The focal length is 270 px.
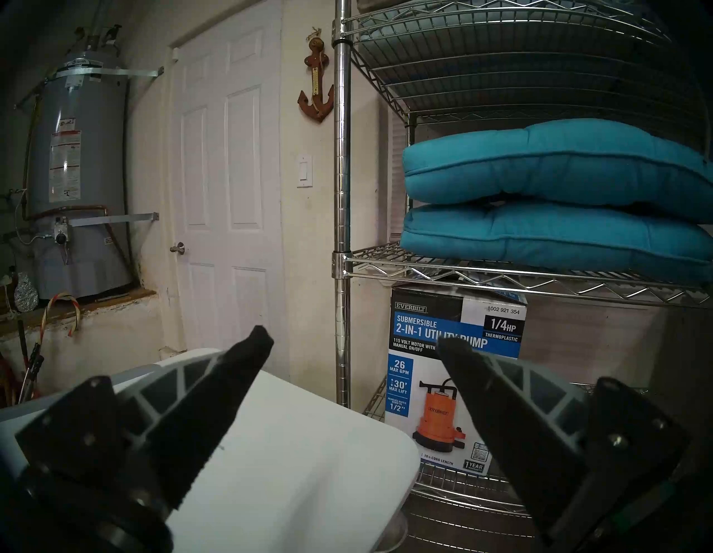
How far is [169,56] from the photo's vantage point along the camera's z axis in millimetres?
1221

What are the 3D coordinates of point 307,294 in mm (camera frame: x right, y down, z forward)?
(-190, 83, 1090)

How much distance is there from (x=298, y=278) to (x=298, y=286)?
0.112 feet

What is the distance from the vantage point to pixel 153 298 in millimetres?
1503

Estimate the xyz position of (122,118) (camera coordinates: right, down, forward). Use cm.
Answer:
(-143.9, -95.8, 136.0)

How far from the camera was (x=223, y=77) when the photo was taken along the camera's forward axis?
1.122 meters

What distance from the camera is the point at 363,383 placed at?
3.435 ft

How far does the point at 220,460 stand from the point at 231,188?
1.191 meters

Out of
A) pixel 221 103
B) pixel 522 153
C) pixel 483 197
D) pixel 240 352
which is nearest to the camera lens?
pixel 240 352

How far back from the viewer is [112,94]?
121.9 centimetres

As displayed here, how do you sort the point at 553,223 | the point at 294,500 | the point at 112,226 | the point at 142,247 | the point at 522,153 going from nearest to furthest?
1. the point at 294,500
2. the point at 553,223
3. the point at 522,153
4. the point at 112,226
5. the point at 142,247

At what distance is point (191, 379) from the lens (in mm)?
72

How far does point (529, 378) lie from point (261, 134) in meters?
1.248

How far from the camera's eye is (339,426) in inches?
12.86

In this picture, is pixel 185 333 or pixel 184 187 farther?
pixel 185 333

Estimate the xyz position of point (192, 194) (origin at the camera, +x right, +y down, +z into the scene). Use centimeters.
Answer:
(-84.4, -41.2, 132.3)

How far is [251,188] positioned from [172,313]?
94.9 cm

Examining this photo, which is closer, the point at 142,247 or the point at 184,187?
the point at 184,187

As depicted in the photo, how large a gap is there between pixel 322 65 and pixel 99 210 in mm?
1369

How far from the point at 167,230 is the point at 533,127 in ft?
5.572

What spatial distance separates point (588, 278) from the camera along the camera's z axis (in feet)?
0.914

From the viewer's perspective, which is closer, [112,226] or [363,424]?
[363,424]

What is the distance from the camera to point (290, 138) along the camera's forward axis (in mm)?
994
